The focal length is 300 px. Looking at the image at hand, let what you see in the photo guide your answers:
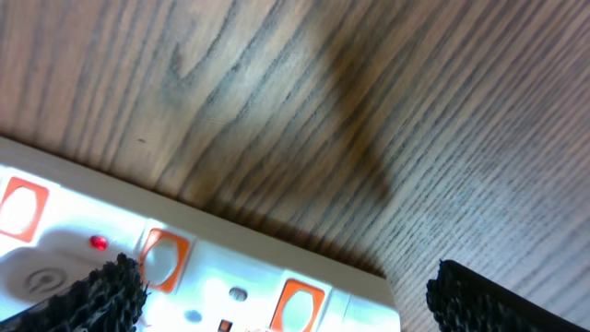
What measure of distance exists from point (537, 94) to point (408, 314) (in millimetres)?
106

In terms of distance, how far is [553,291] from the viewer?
0.130 meters

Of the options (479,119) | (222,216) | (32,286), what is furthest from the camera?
(222,216)

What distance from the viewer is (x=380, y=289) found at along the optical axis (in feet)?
0.404

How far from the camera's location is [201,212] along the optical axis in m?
0.126

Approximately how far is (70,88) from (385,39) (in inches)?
4.80

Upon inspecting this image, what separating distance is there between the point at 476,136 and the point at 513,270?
0.212 ft

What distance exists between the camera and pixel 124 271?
0.085m

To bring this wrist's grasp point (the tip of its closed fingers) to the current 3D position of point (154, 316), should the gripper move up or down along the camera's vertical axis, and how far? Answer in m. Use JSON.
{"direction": "down", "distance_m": 0.025}

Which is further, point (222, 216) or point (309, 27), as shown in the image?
point (222, 216)

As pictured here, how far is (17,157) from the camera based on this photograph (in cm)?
11.6

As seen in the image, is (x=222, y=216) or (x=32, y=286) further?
(x=222, y=216)

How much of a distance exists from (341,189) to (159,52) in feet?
0.287

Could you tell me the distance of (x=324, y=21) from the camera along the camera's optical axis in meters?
0.103

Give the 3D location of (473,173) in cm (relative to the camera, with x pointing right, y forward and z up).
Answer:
(7.0, 11.6, -0.4)

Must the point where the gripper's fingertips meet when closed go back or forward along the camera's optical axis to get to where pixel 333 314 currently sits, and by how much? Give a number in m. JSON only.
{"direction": "forward", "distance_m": 0.018}

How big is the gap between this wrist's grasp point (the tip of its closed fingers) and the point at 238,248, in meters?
0.028

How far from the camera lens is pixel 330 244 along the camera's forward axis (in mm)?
130

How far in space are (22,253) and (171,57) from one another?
8.2 centimetres

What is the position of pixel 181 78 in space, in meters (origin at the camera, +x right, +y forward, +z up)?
(-0.042, 0.113, 0.032)

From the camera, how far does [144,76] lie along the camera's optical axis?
4.47 inches

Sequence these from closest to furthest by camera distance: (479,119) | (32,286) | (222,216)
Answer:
(32,286)
(479,119)
(222,216)

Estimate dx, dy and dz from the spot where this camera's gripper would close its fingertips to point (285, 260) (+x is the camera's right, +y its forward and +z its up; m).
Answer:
(-0.003, 0.023, -0.003)

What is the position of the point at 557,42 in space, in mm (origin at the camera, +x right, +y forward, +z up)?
(89, 99, 41)

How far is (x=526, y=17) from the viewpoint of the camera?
98 millimetres

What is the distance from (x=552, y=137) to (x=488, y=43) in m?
0.044
